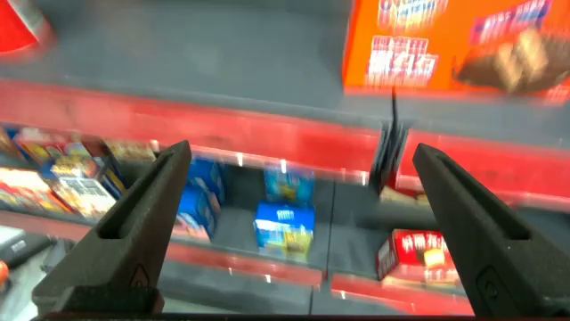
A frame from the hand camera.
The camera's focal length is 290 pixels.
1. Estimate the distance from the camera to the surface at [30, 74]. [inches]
Maybe 9.9in.
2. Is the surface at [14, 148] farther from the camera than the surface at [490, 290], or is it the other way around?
the surface at [14, 148]
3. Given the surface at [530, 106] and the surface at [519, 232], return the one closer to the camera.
Should be the surface at [519, 232].
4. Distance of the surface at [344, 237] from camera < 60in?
yes
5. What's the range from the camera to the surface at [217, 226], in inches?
About 23.7in.
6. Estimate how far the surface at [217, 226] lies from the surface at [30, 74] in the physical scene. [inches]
That's roughly 16.5in.
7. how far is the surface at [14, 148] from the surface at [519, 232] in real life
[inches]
Approximately 35.1in.
